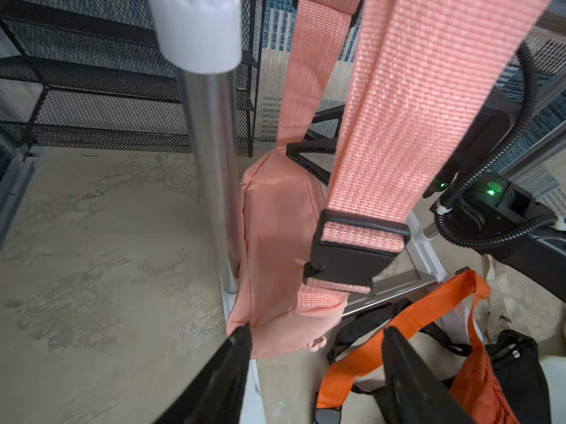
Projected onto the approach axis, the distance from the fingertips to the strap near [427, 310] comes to 246 millimeters.
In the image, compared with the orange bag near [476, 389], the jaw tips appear higher.
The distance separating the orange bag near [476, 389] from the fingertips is 414 millimeters.
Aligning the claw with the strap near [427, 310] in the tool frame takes 201 millimeters right and 269 millimeters down.
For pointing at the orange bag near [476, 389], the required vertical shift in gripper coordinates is down.
